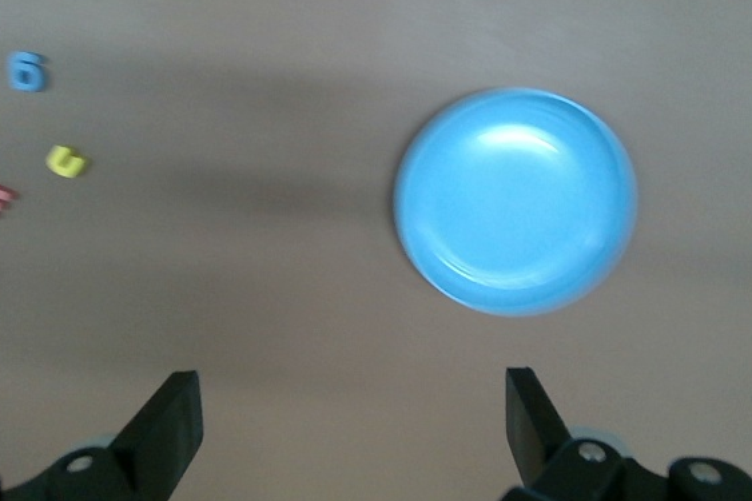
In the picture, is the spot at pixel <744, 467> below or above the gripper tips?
below
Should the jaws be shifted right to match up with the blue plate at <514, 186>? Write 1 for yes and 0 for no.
1
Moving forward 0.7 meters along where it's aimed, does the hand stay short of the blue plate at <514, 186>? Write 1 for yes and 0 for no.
0
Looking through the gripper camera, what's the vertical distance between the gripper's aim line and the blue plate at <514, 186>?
0.027 meters up
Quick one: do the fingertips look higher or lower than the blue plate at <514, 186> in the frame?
lower
